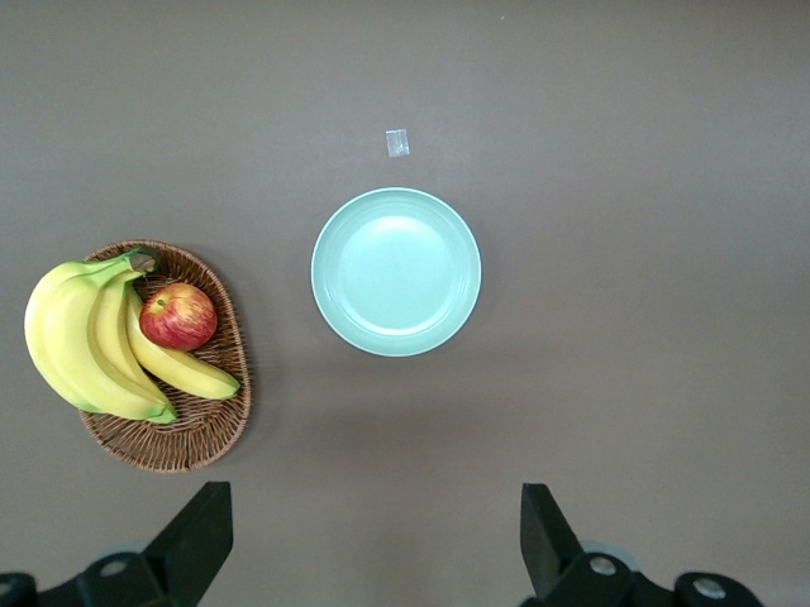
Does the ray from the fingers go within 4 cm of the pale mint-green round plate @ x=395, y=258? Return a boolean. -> false
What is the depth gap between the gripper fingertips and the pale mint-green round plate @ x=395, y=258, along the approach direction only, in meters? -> 0.434
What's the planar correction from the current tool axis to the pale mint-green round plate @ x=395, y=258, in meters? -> 0.007 to the left, then 0.085 up
